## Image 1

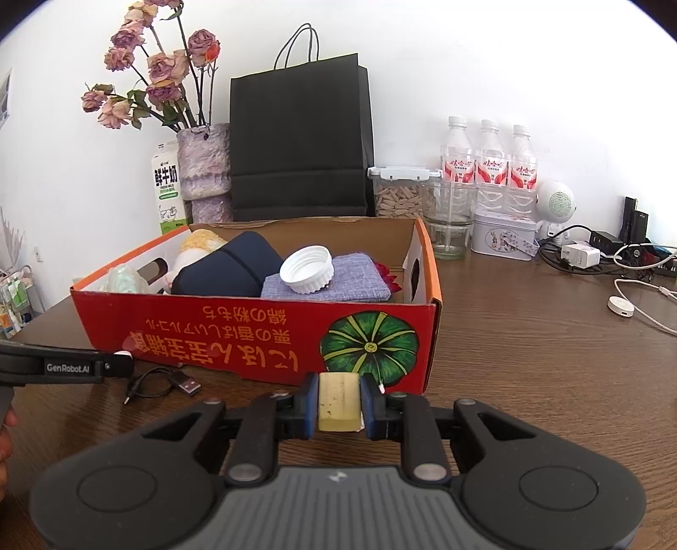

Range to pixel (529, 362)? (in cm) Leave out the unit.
22.2

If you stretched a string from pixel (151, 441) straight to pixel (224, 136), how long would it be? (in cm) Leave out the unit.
61.3

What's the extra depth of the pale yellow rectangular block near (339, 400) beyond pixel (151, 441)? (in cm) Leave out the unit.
5.8

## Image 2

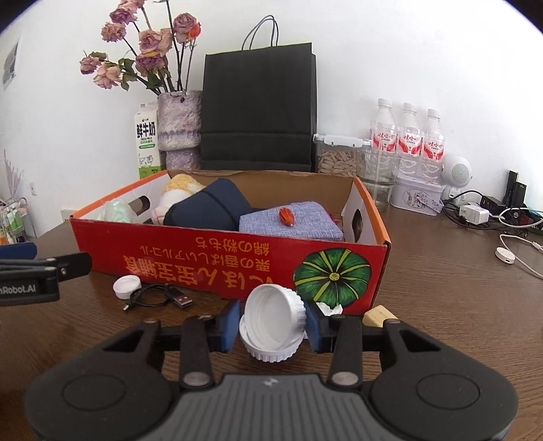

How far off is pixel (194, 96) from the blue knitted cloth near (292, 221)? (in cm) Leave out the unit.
46.6

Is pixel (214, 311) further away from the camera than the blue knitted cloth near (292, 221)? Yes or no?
no

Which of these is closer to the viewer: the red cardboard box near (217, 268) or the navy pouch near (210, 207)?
red cardboard box

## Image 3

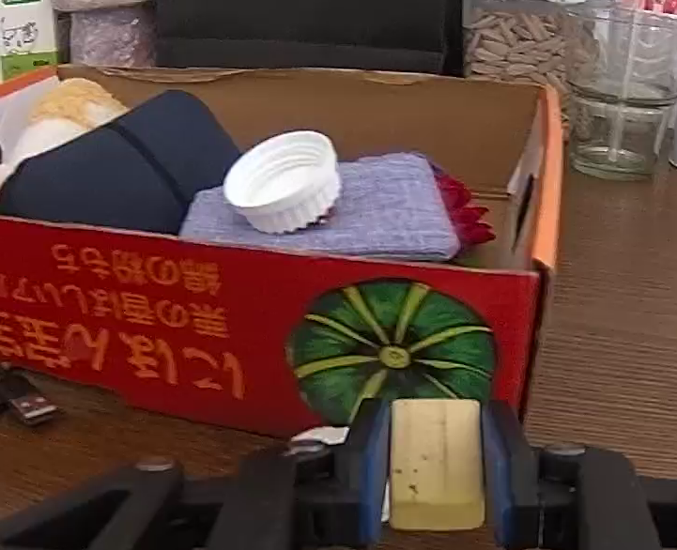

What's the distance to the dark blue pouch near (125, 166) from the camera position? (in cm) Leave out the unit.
27.3

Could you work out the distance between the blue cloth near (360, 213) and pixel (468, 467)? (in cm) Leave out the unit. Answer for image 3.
15.6

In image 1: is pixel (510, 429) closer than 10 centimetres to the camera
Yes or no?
yes

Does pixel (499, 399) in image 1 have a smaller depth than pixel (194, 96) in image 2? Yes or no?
yes

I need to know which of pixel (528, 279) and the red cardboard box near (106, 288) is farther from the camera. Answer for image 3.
red cardboard box near (106, 288)

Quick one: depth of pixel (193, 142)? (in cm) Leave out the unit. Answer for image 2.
55.0

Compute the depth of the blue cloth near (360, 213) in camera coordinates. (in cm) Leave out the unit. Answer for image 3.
26.1

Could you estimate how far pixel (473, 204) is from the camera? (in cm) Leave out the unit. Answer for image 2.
49.5

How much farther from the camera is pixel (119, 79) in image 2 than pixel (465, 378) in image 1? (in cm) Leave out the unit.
21.2

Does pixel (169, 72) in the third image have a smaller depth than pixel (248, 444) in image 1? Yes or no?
no

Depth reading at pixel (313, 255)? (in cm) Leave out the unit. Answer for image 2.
18.0

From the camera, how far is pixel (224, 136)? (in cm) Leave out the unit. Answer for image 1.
51.9

